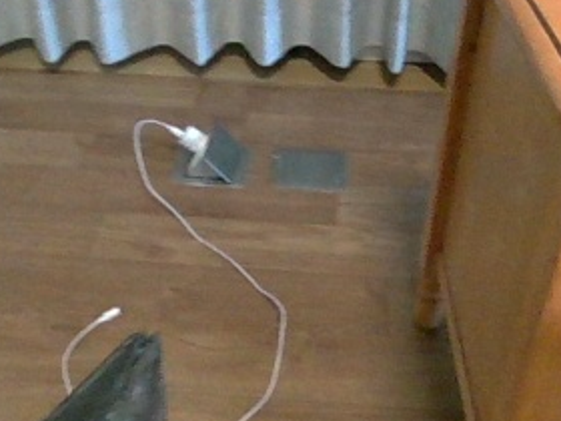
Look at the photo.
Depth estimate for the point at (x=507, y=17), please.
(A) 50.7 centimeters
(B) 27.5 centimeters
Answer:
A
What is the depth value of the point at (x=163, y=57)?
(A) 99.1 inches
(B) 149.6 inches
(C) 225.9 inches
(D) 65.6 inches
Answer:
D
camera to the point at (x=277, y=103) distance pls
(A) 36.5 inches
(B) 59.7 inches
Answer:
B
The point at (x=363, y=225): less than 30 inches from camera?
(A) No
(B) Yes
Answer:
A
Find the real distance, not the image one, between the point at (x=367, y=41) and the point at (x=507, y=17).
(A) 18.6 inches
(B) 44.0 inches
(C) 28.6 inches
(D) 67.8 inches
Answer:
B
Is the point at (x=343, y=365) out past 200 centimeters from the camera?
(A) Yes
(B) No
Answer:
B
